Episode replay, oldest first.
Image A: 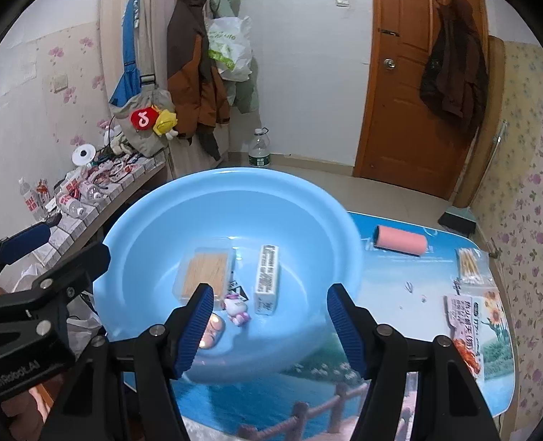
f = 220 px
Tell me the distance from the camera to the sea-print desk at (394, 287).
approx. 25 centimeters
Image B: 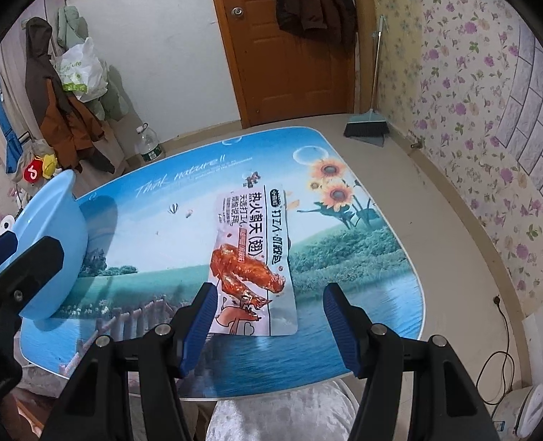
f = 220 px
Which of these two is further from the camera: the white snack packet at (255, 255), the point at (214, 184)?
the point at (214, 184)
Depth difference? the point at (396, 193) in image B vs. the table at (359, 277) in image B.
approx. 80 centimeters
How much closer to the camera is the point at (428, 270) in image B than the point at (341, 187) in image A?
79 centimeters
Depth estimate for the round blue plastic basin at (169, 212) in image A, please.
approx. 26 centimeters
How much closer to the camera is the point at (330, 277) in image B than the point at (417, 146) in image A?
109 centimeters
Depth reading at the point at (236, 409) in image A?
approx. 14 centimeters
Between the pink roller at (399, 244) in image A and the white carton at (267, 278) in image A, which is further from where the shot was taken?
the pink roller
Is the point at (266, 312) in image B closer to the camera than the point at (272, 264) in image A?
yes
